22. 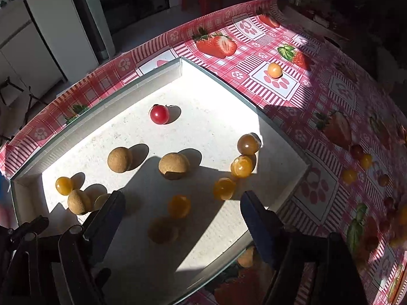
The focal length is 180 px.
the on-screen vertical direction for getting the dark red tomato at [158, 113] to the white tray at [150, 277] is down
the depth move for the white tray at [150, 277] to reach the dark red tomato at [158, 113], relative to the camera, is farther
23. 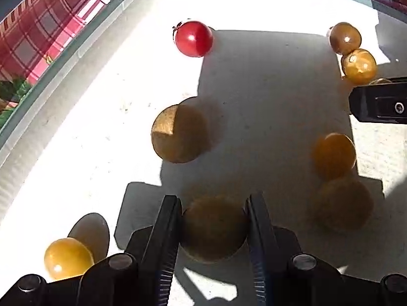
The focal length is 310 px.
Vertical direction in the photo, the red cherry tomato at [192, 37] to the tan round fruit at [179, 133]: down.
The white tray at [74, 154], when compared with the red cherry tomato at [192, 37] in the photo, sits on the left.
